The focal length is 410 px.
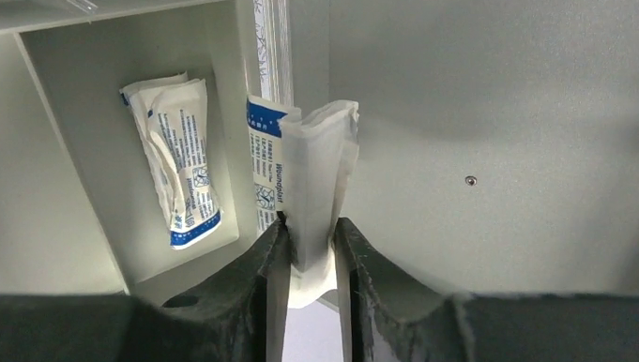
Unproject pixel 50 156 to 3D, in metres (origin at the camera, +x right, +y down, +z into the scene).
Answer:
(-0.106, -0.010, 0.157)

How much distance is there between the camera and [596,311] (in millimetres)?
34

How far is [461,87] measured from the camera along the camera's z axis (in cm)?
15.7

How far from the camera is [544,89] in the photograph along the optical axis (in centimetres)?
13.8

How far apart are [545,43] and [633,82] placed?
0.028m

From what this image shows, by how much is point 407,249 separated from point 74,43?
0.180m

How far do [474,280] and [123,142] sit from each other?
17.6cm

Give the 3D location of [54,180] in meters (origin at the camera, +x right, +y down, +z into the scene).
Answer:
(-0.108, 0.000, 0.163)

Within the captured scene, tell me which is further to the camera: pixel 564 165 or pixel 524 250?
pixel 524 250

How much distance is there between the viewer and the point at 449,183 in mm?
183

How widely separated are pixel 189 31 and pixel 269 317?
0.113 meters

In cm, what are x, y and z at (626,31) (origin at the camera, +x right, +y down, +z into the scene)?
(8.8, -4.3, 11.5)

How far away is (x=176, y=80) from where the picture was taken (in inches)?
6.31

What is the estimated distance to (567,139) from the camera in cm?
14.1

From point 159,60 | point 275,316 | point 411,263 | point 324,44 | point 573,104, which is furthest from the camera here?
point 411,263

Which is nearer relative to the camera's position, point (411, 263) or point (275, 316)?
point (275, 316)

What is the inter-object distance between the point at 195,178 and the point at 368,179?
87mm

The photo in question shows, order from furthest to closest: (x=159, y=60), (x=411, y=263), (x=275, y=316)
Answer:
(x=411, y=263) > (x=159, y=60) > (x=275, y=316)

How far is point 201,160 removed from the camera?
18.0cm

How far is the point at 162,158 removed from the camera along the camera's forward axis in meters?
0.165

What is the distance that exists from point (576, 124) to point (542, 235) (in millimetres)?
51

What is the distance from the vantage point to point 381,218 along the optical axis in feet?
0.732

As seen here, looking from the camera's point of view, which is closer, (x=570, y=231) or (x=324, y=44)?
(x=570, y=231)
